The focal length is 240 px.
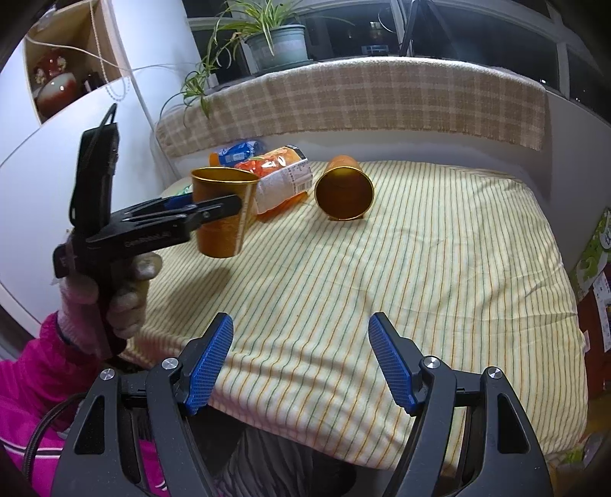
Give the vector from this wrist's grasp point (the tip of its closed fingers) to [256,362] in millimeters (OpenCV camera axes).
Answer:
(-40, 56, 54)

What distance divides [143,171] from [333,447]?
74.6cm

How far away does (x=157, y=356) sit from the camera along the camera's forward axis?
0.729 ft

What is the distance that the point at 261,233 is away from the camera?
317mm

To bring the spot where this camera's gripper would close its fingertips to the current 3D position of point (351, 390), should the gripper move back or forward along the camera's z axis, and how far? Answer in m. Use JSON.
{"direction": "forward", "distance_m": 0.025}

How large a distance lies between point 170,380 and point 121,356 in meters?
0.330

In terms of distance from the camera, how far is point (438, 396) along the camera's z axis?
0.165 feet

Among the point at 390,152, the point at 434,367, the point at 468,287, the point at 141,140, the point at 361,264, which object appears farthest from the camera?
the point at 141,140

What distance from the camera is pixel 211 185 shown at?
190 mm

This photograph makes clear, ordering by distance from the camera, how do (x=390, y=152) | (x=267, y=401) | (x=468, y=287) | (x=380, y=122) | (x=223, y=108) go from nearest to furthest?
(x=267, y=401) < (x=468, y=287) < (x=380, y=122) < (x=390, y=152) < (x=223, y=108)

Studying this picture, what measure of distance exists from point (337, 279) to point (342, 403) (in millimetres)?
123

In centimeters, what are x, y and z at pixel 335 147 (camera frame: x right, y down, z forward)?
(6.7, -20.8, 42.3)

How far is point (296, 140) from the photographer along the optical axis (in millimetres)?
443

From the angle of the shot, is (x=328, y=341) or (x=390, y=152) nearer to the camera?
(x=328, y=341)

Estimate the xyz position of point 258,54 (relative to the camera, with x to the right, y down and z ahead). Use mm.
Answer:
(-102, -467, 396)

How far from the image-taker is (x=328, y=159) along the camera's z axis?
44.8 centimetres

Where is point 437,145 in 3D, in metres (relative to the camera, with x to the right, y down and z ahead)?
(0.243, -0.193, 0.337)

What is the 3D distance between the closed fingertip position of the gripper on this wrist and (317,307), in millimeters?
92

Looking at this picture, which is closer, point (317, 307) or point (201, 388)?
point (201, 388)

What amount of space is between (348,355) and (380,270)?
0.094m

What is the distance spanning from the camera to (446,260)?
0.214 meters

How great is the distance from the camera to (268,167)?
297mm

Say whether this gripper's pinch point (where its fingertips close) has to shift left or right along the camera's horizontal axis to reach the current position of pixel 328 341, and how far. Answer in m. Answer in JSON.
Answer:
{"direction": "right", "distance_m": 0.022}

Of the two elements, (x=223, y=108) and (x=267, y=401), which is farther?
(x=223, y=108)

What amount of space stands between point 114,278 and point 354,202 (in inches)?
11.23

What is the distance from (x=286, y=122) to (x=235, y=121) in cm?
12.5

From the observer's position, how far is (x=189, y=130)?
500 mm
